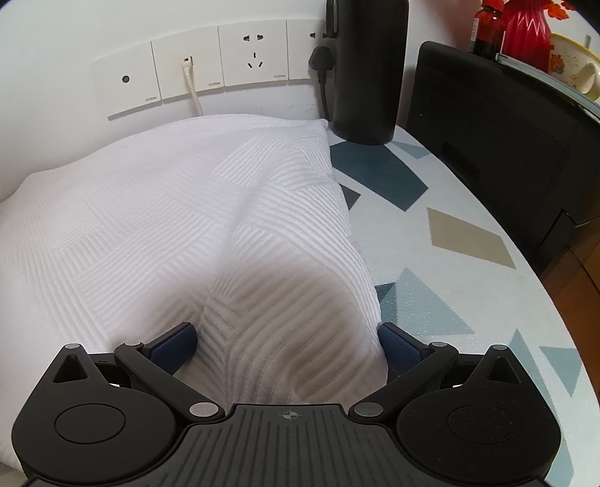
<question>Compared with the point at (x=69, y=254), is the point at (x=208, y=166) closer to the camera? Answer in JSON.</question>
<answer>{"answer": false}</answer>
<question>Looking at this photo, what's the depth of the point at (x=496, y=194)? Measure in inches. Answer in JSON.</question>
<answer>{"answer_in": 9.5}</answer>
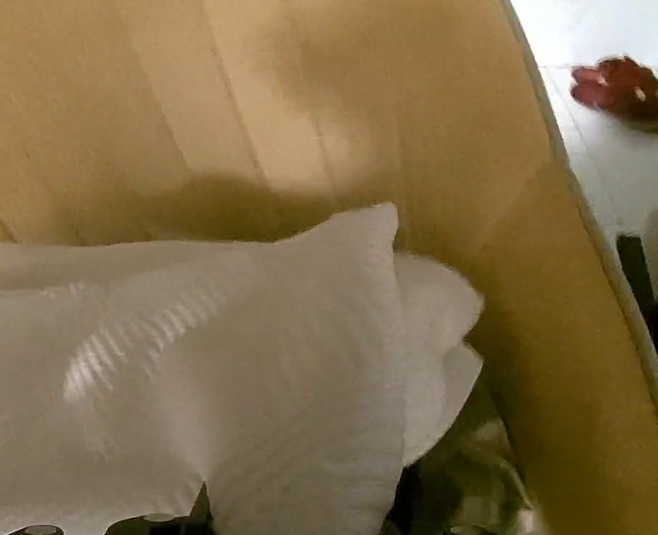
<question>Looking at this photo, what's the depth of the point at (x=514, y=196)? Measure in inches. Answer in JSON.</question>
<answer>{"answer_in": 7.0}</answer>
